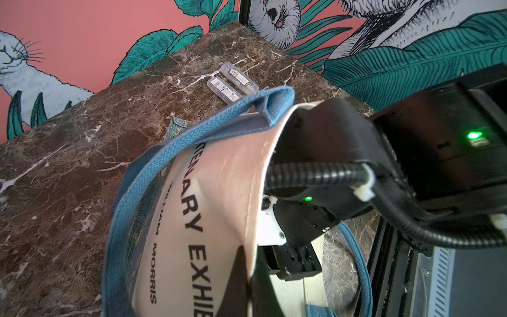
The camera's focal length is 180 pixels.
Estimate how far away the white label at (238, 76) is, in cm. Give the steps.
True size: about 7.6 cm
Opposite edges: (230, 70), (249, 85)
Apparent size = sqrt((249 - 230)^2 + (85 - 70)^2) = 24 px
Depth = focal length * true size / apparent size = 180 * 7.6 / 24 = 57.0 cm
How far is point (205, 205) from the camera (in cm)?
10.2
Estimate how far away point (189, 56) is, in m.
0.561
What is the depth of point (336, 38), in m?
0.590
